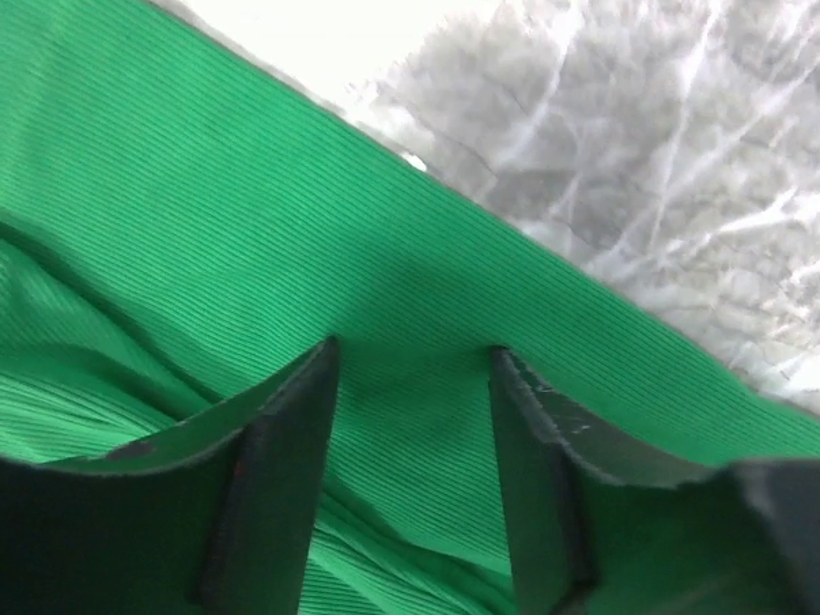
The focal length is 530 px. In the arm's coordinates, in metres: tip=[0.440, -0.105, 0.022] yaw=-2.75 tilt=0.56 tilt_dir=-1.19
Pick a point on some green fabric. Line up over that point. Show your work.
Green fabric: pixel (200, 226)
Where the gripper would land: (412, 355)
Error right in the image ≈ -0.055 m
Error up in the image ≈ 0.036 m
Image right, in the arm's axes = (cos(yaw), sin(yaw)) = (cos(-2.75), sin(-2.75)) = (-0.924, -0.382)
Image up, in the arm's axes = (-sin(yaw), cos(yaw)) = (0.382, -0.924)
Move = error right * image right + error up * image up = -0.055 * (-0.924, -0.382) + 0.036 * (0.382, -0.924) = (0.065, -0.012) m
New position = tip + move = (0.440, -0.105) + (0.065, -0.012) = (0.505, -0.117) m
Length of the move = sqrt(0.065^2 + (-0.012)^2) = 0.066 m
Already lined up (within 0.02 m)? 0.066 >= 0.02, so no
